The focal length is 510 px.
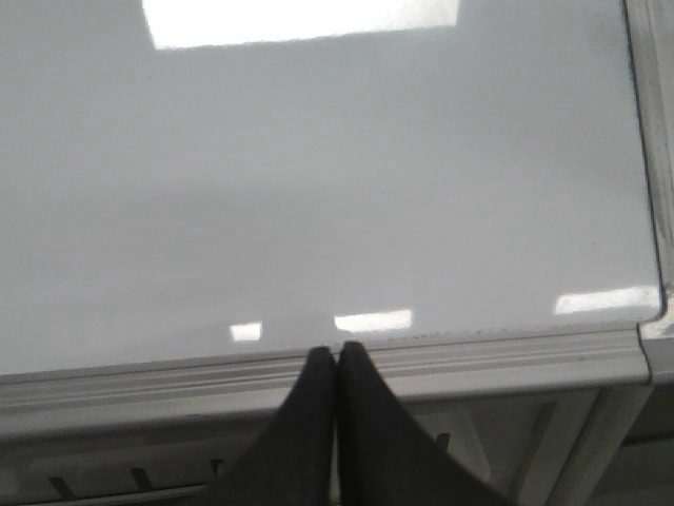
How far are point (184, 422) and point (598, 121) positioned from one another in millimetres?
184

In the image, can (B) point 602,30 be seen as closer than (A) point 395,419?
No

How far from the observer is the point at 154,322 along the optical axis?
17.6cm

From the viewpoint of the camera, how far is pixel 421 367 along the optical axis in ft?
0.583

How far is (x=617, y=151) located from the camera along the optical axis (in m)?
0.196

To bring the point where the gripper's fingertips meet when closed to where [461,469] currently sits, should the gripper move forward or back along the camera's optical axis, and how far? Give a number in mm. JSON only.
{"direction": "back", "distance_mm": 48}

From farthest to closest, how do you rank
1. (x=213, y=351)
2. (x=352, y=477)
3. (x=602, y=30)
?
(x=602, y=30) > (x=213, y=351) > (x=352, y=477)

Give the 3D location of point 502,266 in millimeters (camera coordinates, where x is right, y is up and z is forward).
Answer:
(60, -9, 191)

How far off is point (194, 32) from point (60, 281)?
3.87 inches

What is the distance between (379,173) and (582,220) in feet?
0.257

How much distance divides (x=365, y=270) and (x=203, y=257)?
58 millimetres

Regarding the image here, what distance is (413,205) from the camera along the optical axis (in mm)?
191

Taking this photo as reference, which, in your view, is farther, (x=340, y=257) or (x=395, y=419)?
(x=340, y=257)

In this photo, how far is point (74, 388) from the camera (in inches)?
6.56

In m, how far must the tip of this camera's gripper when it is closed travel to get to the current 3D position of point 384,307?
0.069

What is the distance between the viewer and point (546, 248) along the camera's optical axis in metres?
0.193

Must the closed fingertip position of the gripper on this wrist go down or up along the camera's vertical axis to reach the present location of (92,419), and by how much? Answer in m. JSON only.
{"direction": "down", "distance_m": 0.024}

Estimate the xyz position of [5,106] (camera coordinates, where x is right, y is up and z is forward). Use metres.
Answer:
(-0.114, 0.046, 0.176)

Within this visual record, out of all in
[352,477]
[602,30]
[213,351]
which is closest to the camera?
[352,477]

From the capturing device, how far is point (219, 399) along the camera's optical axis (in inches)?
6.68

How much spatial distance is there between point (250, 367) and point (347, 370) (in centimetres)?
8.2

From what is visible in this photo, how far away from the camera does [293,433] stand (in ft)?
0.256

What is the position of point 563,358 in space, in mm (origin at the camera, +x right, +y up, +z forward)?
(77, -40, 180)

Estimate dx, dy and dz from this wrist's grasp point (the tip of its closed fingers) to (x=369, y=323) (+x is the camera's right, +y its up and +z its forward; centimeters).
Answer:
(0.9, 0.3, 6.4)

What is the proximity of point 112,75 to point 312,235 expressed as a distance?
0.292ft

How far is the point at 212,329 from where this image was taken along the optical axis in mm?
177
